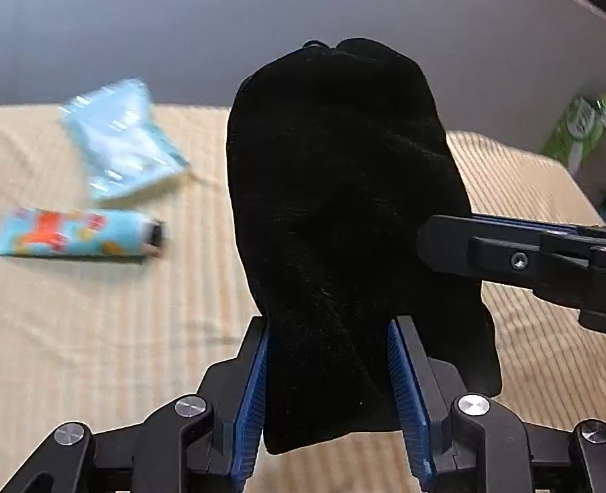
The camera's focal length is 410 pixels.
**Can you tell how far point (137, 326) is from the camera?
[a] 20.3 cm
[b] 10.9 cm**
[a]

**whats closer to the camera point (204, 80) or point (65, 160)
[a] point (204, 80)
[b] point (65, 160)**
[b]

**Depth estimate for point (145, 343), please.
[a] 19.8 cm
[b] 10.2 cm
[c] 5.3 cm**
[a]

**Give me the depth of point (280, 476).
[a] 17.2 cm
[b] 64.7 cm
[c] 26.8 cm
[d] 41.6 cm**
[a]

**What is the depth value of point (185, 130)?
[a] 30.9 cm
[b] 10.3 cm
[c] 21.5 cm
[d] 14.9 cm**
[a]

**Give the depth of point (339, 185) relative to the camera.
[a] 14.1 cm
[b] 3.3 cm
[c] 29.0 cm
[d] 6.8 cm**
[a]

